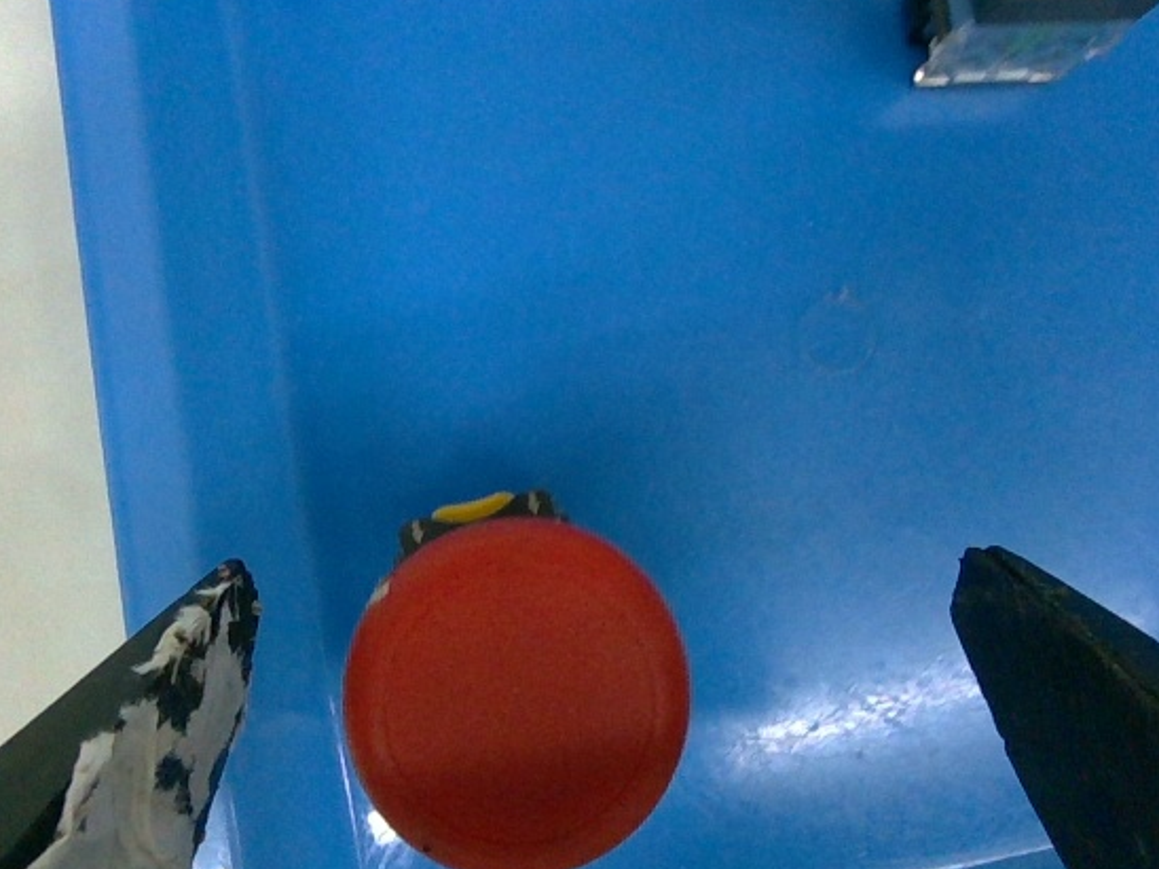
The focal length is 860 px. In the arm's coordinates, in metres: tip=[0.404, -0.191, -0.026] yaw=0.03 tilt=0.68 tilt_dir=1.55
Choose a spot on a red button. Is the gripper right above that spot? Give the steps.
Red button: at (517, 698)
Where the gripper would land: (615, 589)
Offset right in the picture ≈ -0.012 m
Offset up in the picture ≈ -0.011 m
Picture right, in the arm's axes = (cos(yaw), sin(yaw)) = (cos(0.03), sin(0.03)) = (1.000, 0.030)
Picture up, in the arm's axes = (-sin(yaw), cos(yaw)) = (-0.030, 1.000)
Move = offset right * picture right + offset up * picture up = -0.012 * (1.000, 0.030) + (-0.011) * (-0.030, 1.000) = (-0.012, -0.011) m
Target = tip + move = (0.404, -0.191) + (-0.012, -0.011) = (0.392, -0.202) m
Distance to move = sqrt((-0.012)^2 + (-0.011)^2) = 0.016 m
Lined up (within 0.02 m)? 0.016 < 0.02, so yes
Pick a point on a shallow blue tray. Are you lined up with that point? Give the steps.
Shallow blue tray: at (542, 185)
Where the gripper would land: (615, 589)
Offset right in the picture ≈ -0.005 m
Offset up in the picture ≈ 0.079 m
Picture right, in the arm's axes = (cos(yaw), sin(yaw)) = (cos(0.03), sin(0.03)) = (1.000, 0.030)
Picture up, in the arm's axes = (-sin(yaw), cos(yaw)) = (-0.030, 1.000)
Move = offset right * picture right + offset up * picture up = -0.005 * (1.000, 0.030) + 0.079 * (-0.030, 1.000) = (-0.007, 0.079) m
Target = tip + move = (0.404, -0.191) + (-0.007, 0.079) = (0.397, -0.112) m
Distance to move = sqrt((-0.007)^2 + 0.079^2) = 0.079 m
Lined up (within 0.02 m)? 0.079 >= 0.02, so no
